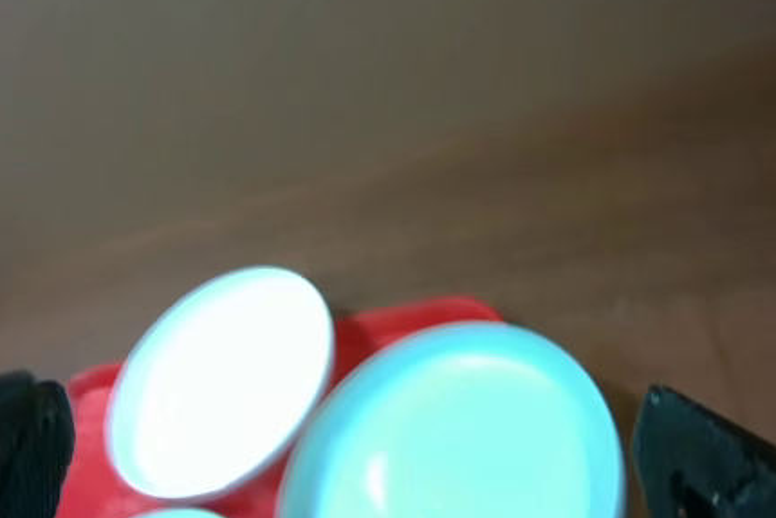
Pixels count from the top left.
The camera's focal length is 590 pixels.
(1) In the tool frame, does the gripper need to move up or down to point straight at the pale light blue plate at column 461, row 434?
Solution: It's down.
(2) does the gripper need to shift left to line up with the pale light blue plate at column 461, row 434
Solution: no
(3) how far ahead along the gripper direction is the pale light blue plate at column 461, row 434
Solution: 0.176 m ahead.
